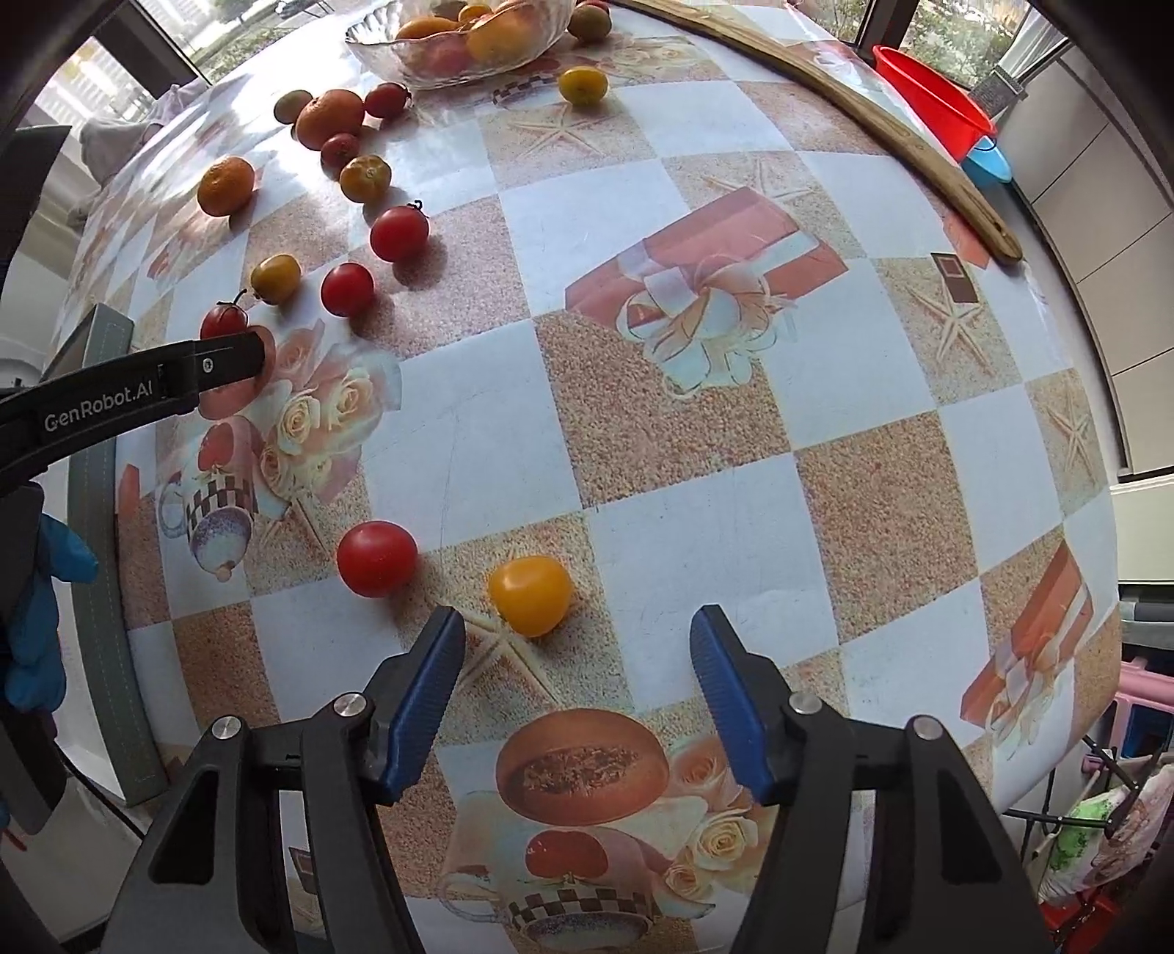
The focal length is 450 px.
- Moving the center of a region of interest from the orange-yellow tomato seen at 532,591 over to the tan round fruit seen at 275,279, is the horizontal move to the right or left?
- Left.
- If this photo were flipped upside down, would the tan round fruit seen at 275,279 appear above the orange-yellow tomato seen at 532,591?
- No.
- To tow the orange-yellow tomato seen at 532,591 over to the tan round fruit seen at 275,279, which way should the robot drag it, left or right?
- Left.
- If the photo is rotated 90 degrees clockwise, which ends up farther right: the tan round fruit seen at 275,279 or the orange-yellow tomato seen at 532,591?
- The tan round fruit.
